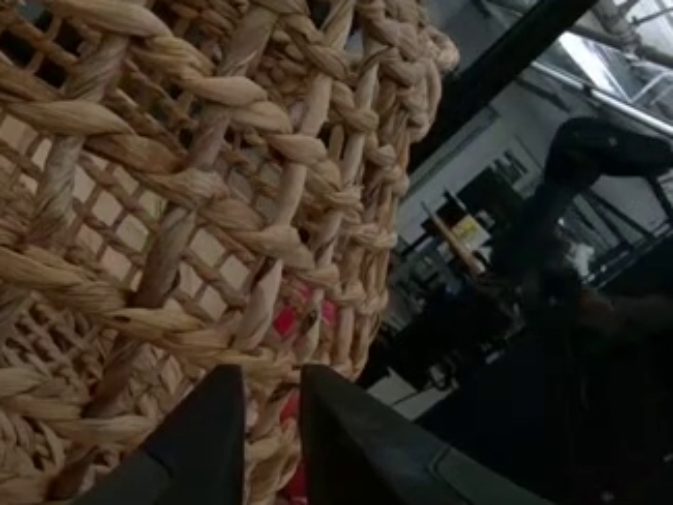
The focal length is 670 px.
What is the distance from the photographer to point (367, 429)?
0.264 ft

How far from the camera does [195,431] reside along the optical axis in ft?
0.25

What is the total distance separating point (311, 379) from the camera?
0.318 ft

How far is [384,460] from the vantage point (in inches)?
2.86

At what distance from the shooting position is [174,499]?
0.06m

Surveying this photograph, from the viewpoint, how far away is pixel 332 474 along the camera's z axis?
85mm

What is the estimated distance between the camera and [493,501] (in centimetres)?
6.6

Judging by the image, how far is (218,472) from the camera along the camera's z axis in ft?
0.22

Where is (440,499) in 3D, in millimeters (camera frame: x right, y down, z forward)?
(10, 23, 65)

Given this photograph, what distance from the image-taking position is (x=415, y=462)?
0.07m
